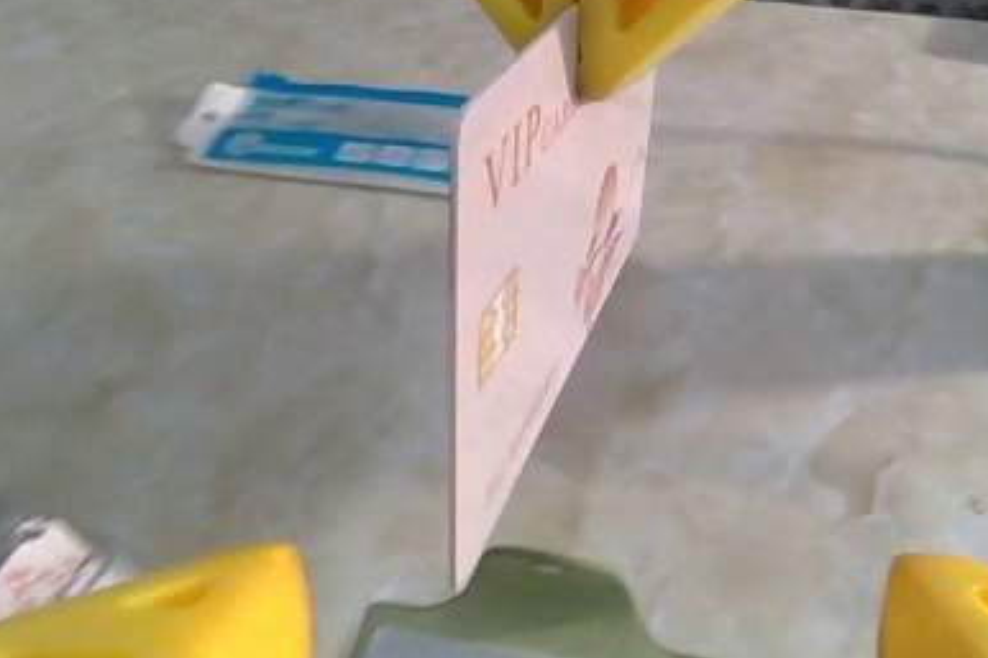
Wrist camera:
Is the pink card near 551,280 less than 2 centimetres away from the gripper tips or not? Reply YES or NO. -> NO
